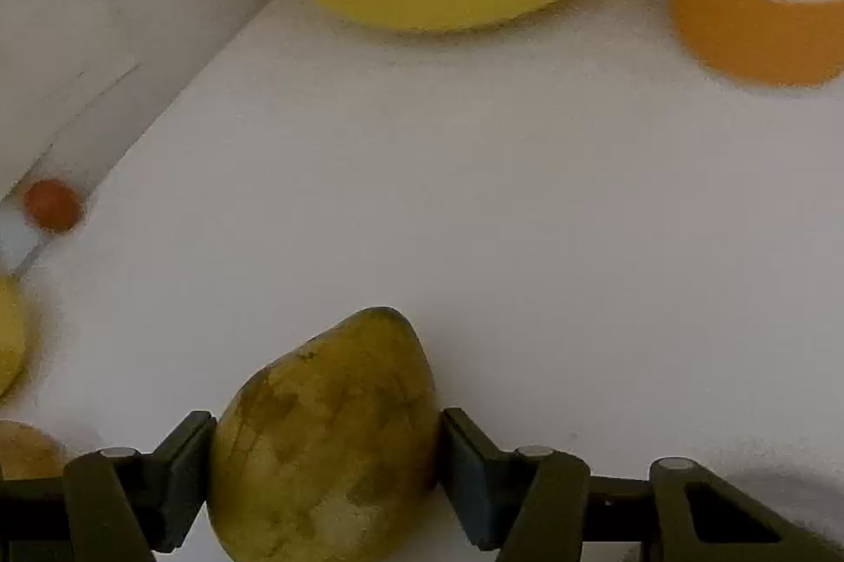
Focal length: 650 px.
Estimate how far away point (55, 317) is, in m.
0.250
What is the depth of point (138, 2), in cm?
27.2
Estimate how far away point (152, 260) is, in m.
0.245
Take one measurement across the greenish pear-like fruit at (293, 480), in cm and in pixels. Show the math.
Physical span ≈ 4.9 cm
Edges: (213, 528), (435, 397)
Span in the image = √((435 − 213)² + (528 − 397)²) = 258 px
